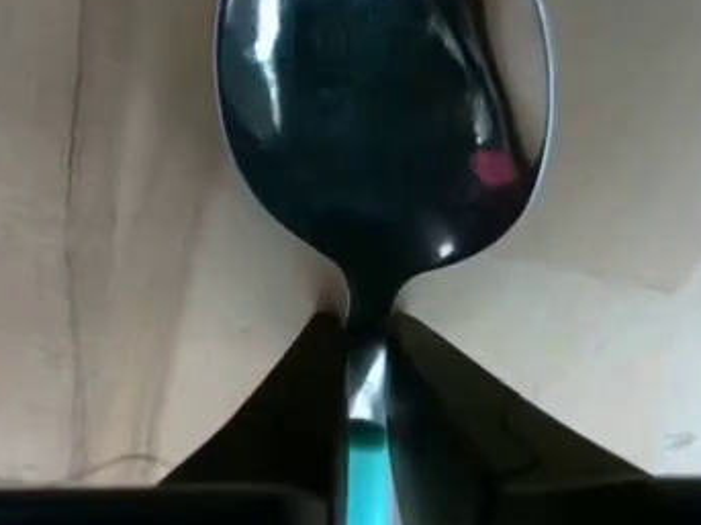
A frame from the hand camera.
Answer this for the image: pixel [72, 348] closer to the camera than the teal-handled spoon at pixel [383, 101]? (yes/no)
no
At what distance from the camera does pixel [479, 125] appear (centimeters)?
Looks like 8.9 cm.
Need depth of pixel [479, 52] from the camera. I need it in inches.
Its depth is about 3.3 in.
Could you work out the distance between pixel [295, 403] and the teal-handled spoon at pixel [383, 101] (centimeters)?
Around 4.0 cm.
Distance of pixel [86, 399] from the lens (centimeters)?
Its depth is about 11.9 cm.
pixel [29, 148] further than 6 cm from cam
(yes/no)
yes
